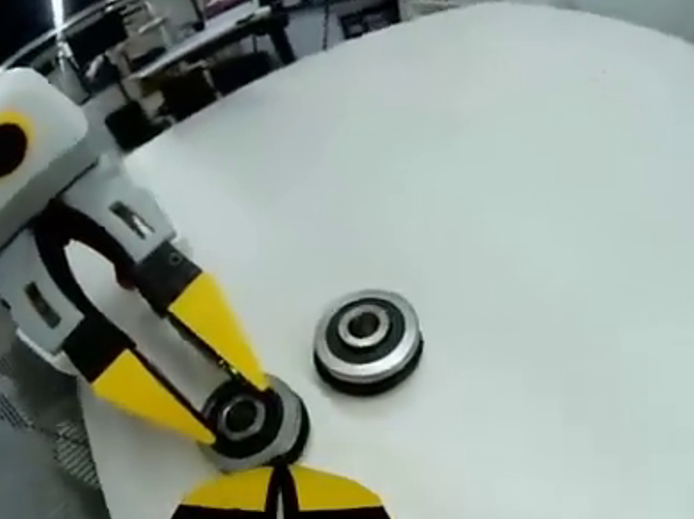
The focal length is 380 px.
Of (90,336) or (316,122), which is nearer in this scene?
(90,336)

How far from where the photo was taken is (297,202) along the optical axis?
0.845 feet

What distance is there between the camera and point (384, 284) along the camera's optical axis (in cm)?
18.4

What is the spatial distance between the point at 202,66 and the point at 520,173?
3322mm

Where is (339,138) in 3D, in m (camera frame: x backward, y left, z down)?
(-0.317, 0.004, -0.105)

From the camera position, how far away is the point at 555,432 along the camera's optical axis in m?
0.112

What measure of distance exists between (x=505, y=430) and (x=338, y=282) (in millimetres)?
109

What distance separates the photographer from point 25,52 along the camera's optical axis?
3.181 m

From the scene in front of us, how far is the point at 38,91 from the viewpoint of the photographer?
0.096m

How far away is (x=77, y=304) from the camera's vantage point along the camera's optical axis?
0.390 ft

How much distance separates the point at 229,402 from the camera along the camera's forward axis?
0.427 feet

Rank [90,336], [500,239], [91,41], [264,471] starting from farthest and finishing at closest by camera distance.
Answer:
[91,41] > [500,239] > [90,336] > [264,471]

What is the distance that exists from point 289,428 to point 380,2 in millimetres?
2308

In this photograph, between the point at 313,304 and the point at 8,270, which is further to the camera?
the point at 313,304

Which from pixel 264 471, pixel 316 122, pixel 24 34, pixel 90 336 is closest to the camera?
pixel 264 471

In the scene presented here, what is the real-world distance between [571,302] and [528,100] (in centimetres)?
23.7

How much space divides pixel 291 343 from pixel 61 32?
5.884 metres

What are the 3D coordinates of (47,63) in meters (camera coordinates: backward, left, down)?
(-3.449, 3.922, -2.854)

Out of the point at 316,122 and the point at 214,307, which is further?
the point at 316,122

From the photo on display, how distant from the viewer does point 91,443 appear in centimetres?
14.6

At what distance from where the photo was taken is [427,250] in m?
0.195

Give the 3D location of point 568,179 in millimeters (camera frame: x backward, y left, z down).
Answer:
(-212, -145, -53)

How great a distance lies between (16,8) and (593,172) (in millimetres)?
5305
